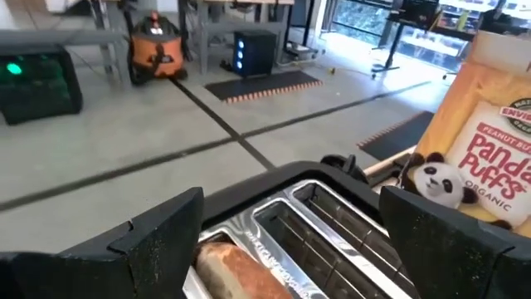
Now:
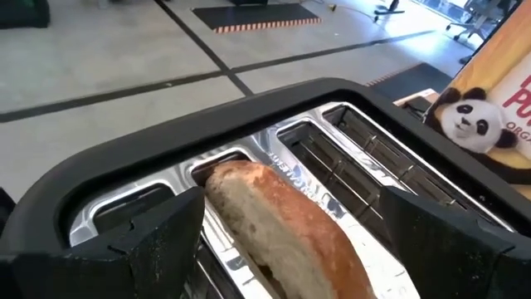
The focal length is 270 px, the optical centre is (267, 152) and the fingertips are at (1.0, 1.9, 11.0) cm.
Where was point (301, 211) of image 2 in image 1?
[255, 279]
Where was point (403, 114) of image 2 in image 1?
[363, 186]
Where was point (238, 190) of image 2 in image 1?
[217, 265]
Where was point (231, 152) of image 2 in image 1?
[216, 233]
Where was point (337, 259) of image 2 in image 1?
out of view
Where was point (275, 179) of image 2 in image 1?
[238, 256]
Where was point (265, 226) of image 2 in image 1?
[235, 292]
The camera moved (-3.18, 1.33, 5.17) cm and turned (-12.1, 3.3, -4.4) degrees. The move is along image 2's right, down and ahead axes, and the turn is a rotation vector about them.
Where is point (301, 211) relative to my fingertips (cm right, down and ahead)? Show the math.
In image 1: (255, 279)
Lens distortion: small
With the camera's turn undone = (255, 279) rotated by (12.1, -3.3, 4.4) degrees = (234, 214)
Shift in x = 234 - 301 = -67 px
Pixels from centre = 234 - 267 = -33 px
Depth = (focal length · move right - pixels from centre · move ahead) / shift = (270 · (-3.18) - (-33) · 5.17) / (-67) = (-858.6 - (-170.61)) / (-67) = -687.99 / (-67) = 10.3 cm
Right of the camera = (x - centre x) · depth / focal length = (301 - 267) · 10.3 / 270 = 1.3 cm
Down from the camera = (y - centre y) · depth / focal length = (211 - 152) · 10.3 / 270 = 2.3 cm
Offset = (right, down, depth) - fingertips = (1.3, 2.3, 10.3) - (1.0, 1.9, 11.0) = (0.3, 0.4, -0.7) cm
If I closed now, would that point be between the fingertips? yes
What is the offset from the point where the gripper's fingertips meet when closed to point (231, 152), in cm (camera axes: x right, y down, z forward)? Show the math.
In image 1: (216, 233)
Lens distortion: small
With the camera's turn undone = (216, 233) rotated by (12.1, -3.3, 4.4) degrees = (198, 170)
Shift in x = 198 - 231 = -33 px
Pixels from centre = 198 - 267 = -69 px
Depth = (focal length · move right - pixels from centre · move ahead) / shift = (270 · (-3.18) - (-69) · 5.17) / (-33) = (-858.6 - (-356.73)) / (-33) = -501.87 / (-33) = 15.2 cm
Right of the camera = (x - centre x) · depth / focal length = (231 - 267) · 15.2 / 270 = -2.0 cm
Down from the camera = (y - centre y) · depth / focal length = (152 - 152) · 15.2 / 270 = 0.0 cm
Offset = (right, down, depth) - fingertips = (-2.0, 0.0, 15.2) - (1.0, 1.9, 11.0) = (-3.0, -1.9, 4.2) cm
If I closed now, would that point be between the fingertips? no
